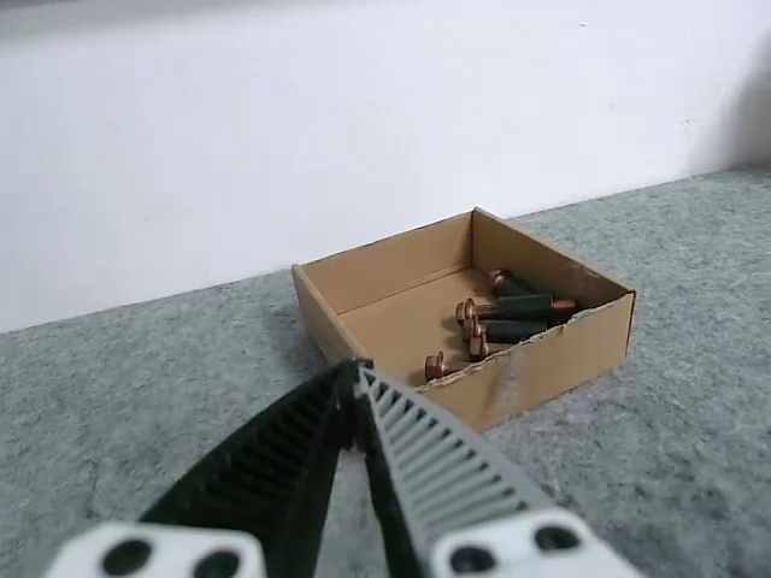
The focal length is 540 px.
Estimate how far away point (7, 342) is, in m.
0.428
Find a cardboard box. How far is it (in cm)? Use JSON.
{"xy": [378, 300], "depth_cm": 40.6}
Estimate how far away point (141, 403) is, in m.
0.341
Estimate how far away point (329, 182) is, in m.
0.455
